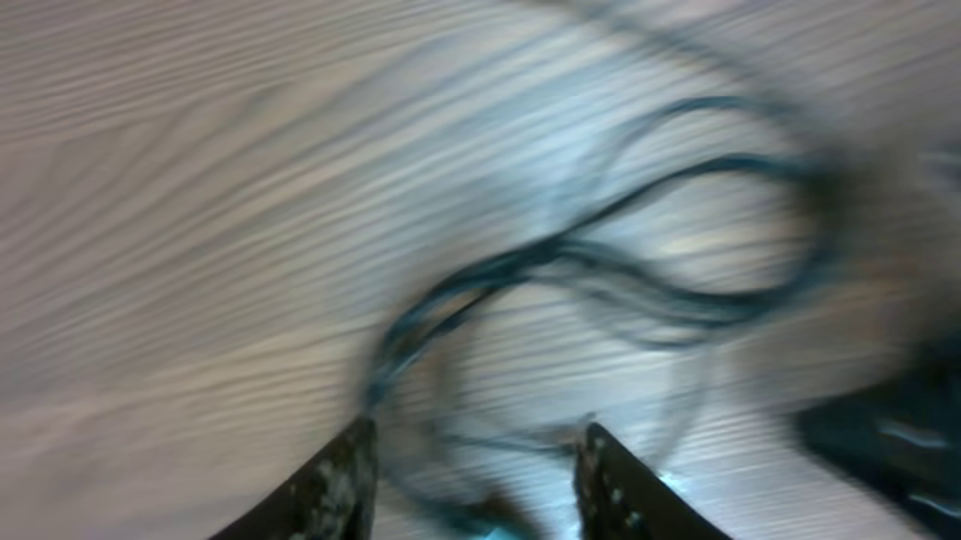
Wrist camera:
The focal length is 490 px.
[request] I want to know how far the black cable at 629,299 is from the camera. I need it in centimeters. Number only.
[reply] 23.4
